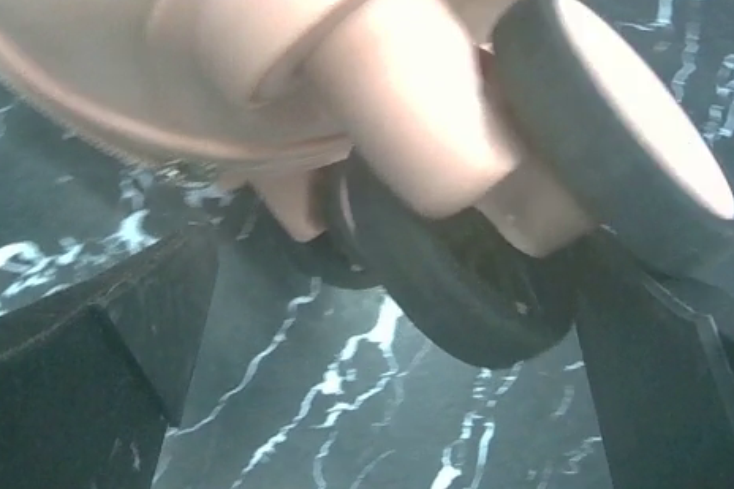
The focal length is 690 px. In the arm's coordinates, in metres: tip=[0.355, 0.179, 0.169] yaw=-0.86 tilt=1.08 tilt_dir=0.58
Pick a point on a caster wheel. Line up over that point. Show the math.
Caster wheel: at (605, 124)
Where the gripper would land: (389, 238)
Gap right in the picture ≈ 0.020 m
Gap up in the picture ≈ 0.014 m
Picture right, in the arm's axes = (cos(yaw), sin(yaw)) = (cos(-0.86), sin(-0.86)) = (0.652, -0.758)
Picture up, in the arm's axes = (-sin(yaw), cos(yaw)) = (0.758, 0.652)
Move = gap right × picture right + gap up × picture up = 0.020 × (0.652, -0.758) + 0.014 × (0.758, 0.652) = (0.024, -0.006) m
Target = tip + move = (0.355, 0.179) + (0.024, -0.006) = (0.379, 0.173) m
Length of the move = √(0.024² + (-0.006)²) = 0.025 m
Lined up before moving (within 0.02 m)? 0.025 ≥ 0.02, so no
